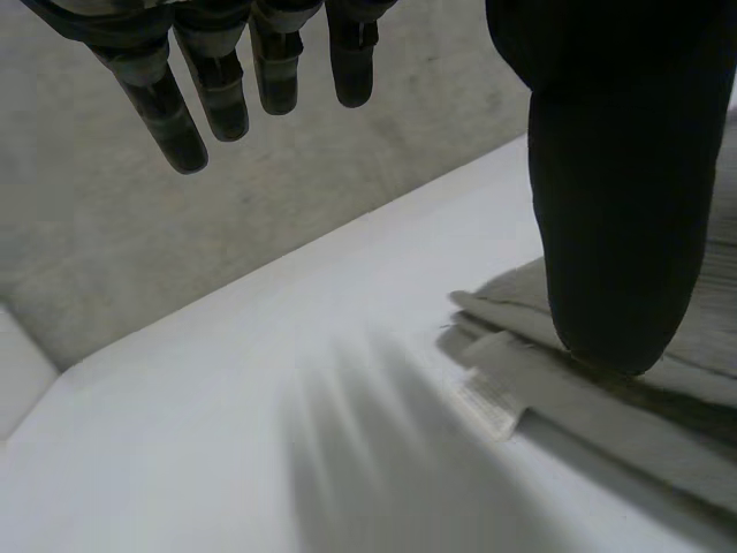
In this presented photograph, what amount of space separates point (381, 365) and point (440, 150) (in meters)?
0.497

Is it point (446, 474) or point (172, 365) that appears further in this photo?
point (172, 365)

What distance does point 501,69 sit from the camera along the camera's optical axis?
2.326ft

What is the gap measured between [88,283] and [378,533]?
1.988 ft

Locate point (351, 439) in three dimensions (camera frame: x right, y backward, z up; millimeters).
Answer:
(-10, -260, -92)

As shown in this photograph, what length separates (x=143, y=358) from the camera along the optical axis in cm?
53.8

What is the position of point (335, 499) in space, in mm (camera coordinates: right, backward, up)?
(-17, -226, -110)

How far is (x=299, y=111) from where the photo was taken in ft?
2.124

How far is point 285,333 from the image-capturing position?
0.429 metres

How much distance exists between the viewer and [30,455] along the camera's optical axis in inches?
16.72

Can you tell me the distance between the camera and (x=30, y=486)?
0.368 m

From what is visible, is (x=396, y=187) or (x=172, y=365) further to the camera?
(x=396, y=187)

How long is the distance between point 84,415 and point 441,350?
386 mm

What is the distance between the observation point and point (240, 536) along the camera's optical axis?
22.8cm

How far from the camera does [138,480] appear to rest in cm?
30.8

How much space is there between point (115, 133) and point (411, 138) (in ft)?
1.369

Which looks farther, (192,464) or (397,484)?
(192,464)
